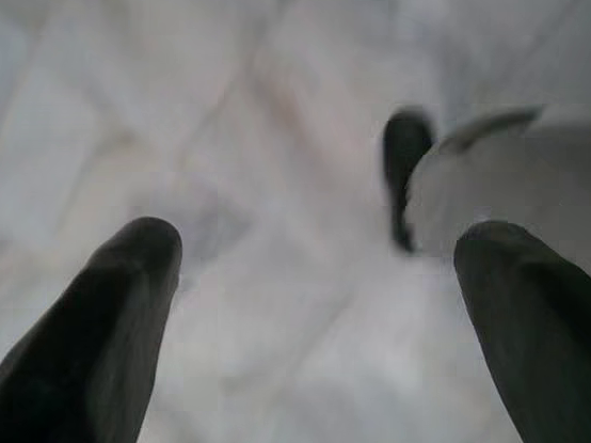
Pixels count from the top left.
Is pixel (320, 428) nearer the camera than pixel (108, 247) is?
no
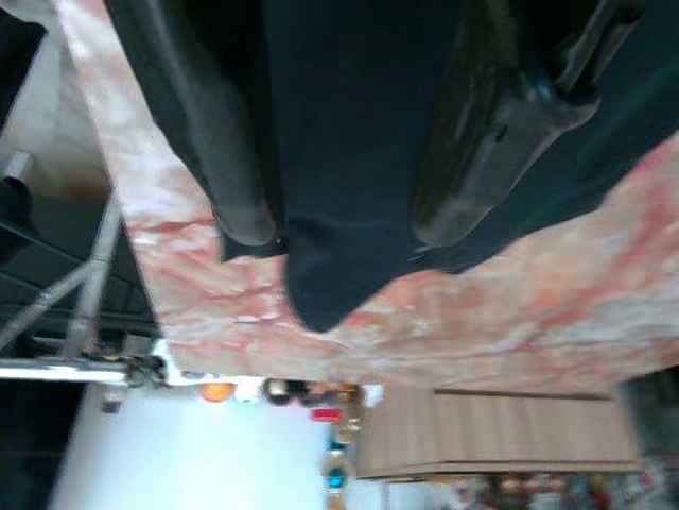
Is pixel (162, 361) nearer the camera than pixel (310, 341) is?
no
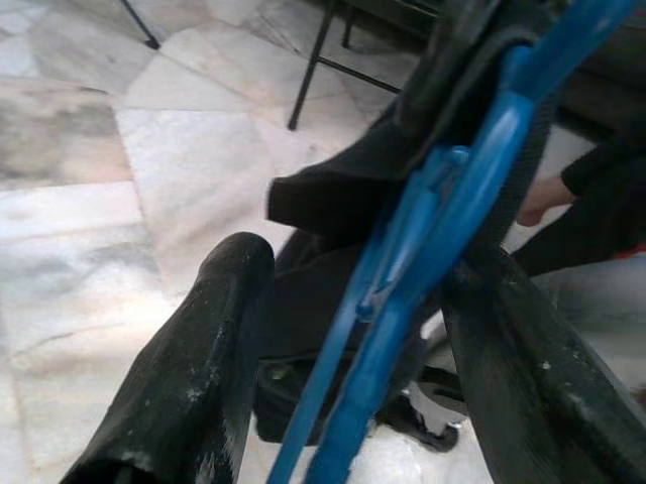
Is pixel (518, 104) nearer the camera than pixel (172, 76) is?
yes
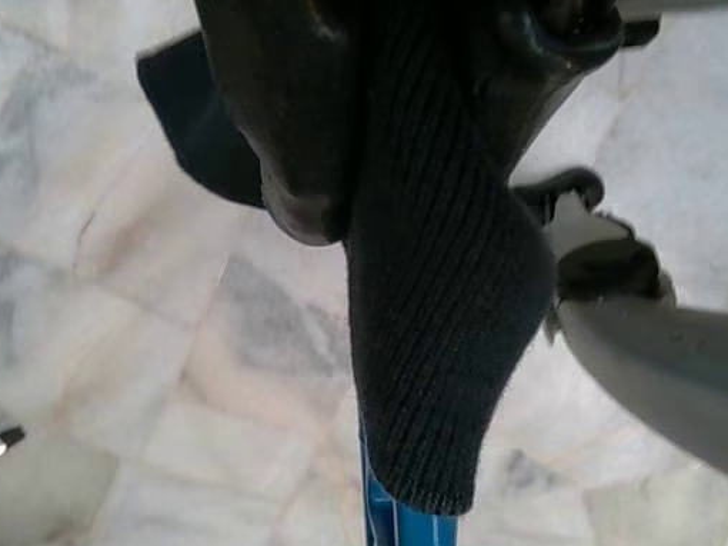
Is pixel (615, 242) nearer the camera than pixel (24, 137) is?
yes
